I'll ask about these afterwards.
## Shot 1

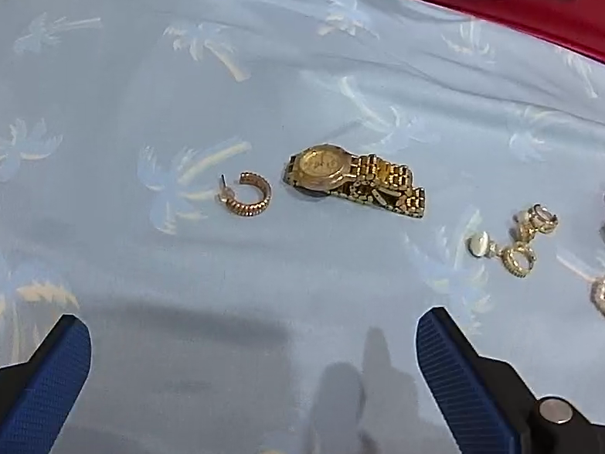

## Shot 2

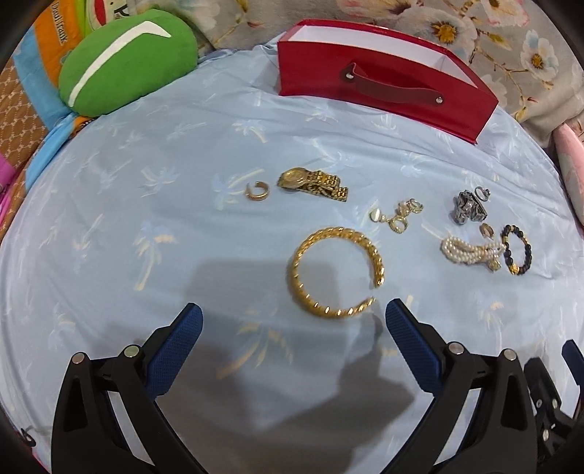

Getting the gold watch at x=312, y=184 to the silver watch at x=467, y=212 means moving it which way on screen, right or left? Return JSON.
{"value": "right"}

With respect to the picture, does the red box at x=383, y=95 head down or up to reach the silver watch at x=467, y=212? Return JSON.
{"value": "down"}

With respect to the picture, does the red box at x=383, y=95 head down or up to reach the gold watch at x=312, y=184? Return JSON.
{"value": "down"}

